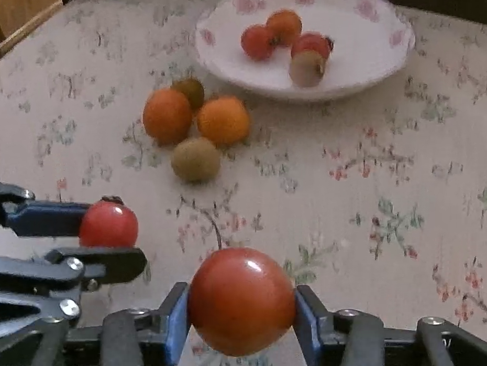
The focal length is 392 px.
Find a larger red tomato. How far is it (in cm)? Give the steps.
Pixel: (242, 300)
Edges: (204, 260), (275, 341)
Size in the image = √((275 − 204)² + (341 − 260)²) = 108 px
Actual size ≈ 3.8 cm
Distance = focal length × actual size / size in the image = 392 × 3.8 / 108 = 13.8 cm
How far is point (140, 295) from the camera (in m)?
0.20
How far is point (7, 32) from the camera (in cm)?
74.0
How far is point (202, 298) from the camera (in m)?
0.13
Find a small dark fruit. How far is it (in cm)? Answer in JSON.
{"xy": [190, 90], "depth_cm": 27.6}
